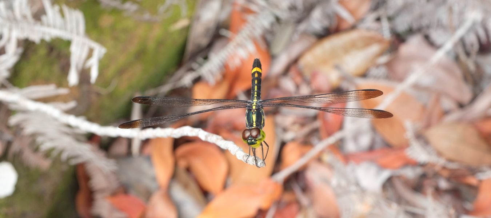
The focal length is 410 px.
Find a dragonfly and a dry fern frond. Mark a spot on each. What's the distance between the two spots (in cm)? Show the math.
Dragonfly: pixel (258, 109), depth ≈ 9.9 cm
Dry fern frond: pixel (60, 139), depth ≈ 10.1 cm
Offset across the image ≈ 5.0 cm
Depth offset = 10.1 - 9.9 = 0.2 cm
Total distance = √(offset across the image² + depth offset²) = √(5.0² + 0.2²) = 5.0 cm
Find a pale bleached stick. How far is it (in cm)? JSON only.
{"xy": [388, 99], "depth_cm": 11.5}
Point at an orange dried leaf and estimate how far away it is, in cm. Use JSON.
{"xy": [343, 54], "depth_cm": 12.5}
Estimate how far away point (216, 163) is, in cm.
11.4
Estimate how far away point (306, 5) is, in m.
0.130
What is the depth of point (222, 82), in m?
0.126
